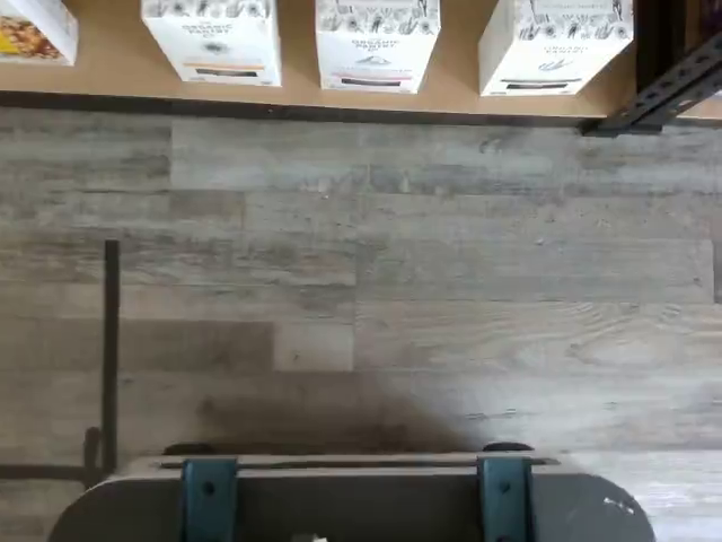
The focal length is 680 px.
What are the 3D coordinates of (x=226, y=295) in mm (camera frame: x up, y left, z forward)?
(-16, 191, 897)

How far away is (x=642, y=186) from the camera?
3.058 ft

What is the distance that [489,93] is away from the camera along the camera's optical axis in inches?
33.12

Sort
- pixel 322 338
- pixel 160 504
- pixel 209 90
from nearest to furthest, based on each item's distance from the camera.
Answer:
1. pixel 160 504
2. pixel 209 90
3. pixel 322 338

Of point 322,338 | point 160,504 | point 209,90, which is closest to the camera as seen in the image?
point 160,504

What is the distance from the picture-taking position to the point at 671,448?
916 mm

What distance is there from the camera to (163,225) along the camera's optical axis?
89.9cm

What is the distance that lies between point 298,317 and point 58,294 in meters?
0.311

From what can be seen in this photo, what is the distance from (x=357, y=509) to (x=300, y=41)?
0.566 meters

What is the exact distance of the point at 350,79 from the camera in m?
0.802

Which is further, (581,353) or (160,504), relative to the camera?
(581,353)

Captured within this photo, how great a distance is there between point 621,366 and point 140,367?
25.01 inches

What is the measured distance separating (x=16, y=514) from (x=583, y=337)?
2.531ft

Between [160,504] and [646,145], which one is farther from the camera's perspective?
[646,145]

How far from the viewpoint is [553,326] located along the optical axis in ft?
2.996

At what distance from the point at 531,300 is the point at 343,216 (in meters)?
0.277

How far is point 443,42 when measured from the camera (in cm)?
85.3

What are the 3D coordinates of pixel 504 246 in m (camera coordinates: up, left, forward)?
(0.050, -0.181, 0.916)

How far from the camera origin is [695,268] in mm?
930

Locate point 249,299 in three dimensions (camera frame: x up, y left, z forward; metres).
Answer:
(-0.021, 0.160, 0.897)

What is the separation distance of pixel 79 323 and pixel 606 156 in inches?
28.94

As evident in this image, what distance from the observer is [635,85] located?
85.6 cm

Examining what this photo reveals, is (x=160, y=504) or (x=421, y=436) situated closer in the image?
(x=160, y=504)
